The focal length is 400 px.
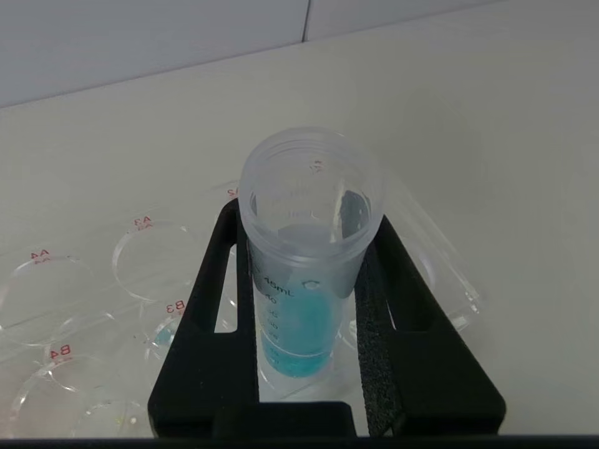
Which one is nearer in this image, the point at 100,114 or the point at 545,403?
the point at 545,403

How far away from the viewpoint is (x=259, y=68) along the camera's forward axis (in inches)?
12.69

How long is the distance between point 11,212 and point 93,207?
0.046m

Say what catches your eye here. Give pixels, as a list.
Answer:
- clear rack (57,311)

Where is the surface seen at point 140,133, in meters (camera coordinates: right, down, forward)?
(-0.109, -0.062, 0.266)

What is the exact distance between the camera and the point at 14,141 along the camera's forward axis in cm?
24.6

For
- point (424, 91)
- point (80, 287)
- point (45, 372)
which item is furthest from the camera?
point (424, 91)

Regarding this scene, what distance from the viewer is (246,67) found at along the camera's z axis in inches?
12.67

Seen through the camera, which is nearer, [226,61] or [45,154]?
[45,154]

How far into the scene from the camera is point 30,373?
174mm

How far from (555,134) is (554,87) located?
6.4 centimetres

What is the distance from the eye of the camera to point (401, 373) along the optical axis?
72mm

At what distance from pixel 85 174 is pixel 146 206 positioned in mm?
47

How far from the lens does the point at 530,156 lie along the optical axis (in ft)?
1.006

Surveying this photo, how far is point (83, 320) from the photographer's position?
0.191 m

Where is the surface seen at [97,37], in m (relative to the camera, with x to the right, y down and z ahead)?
(-0.140, -0.130, 0.266)

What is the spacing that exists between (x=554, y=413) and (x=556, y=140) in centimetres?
20.7

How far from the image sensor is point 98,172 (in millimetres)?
242
